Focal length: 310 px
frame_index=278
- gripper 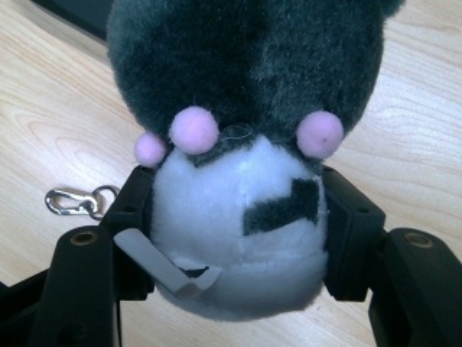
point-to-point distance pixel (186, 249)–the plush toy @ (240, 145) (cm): 2.8
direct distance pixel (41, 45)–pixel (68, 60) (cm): 3.0
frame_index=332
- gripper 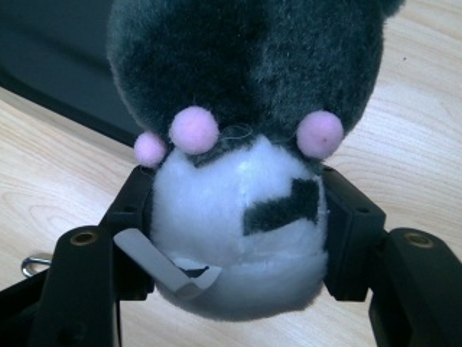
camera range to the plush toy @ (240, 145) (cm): 7.1
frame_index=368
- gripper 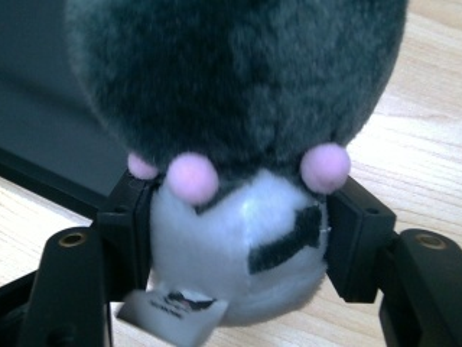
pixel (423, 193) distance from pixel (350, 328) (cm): 8.9
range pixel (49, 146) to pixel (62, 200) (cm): 3.7
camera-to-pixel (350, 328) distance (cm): 18.5
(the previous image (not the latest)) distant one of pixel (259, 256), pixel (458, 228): pixel (458, 228)
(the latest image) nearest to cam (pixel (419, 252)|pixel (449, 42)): pixel (419, 252)
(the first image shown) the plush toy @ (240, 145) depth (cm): 7.0
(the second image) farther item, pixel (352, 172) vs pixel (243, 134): pixel (352, 172)
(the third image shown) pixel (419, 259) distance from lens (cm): 6.6
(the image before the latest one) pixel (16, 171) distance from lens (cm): 27.5
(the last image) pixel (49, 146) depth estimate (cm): 19.9
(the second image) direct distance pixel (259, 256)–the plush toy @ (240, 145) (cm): 2.6
